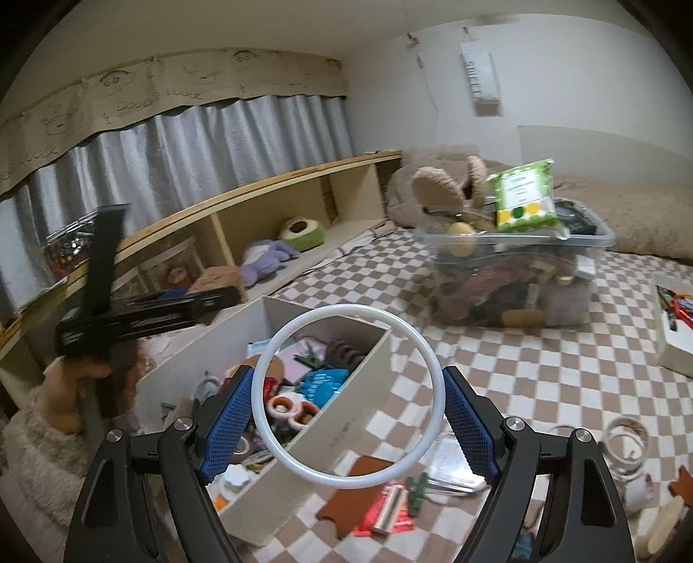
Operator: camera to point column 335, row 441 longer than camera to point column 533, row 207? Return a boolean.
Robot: false
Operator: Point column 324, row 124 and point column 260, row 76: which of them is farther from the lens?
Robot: point column 324, row 124
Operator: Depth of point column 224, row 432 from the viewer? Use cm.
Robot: 7.1 centimetres
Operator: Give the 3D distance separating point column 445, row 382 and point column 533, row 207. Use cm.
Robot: 37.7 centimetres
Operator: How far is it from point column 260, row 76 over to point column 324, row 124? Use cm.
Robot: 41.8 centimetres
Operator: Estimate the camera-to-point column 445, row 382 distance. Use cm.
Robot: 10.1 centimetres
